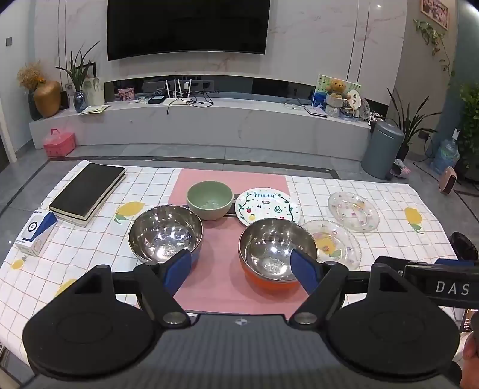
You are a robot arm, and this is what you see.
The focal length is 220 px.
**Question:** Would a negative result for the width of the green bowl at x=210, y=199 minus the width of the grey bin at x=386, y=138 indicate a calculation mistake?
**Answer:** no

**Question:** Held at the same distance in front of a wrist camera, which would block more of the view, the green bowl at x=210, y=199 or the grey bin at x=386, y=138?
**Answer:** the grey bin

